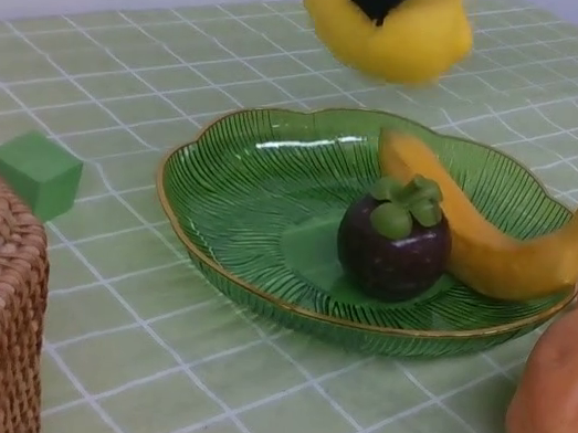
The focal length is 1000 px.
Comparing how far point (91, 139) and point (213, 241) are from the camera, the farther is point (91, 139).
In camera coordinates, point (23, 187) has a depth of 54.4 cm.
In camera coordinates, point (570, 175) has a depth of 73.4 cm.
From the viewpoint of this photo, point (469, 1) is 108.6 cm away.
